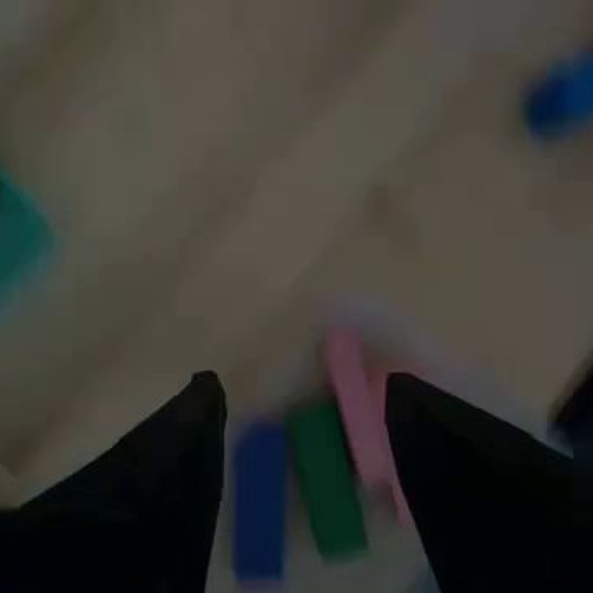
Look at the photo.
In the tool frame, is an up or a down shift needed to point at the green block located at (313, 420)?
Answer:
Move the gripper down.
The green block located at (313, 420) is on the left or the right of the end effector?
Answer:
Right, no doubt.
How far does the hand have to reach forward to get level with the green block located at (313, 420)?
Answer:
Looks like 13.0 cm.
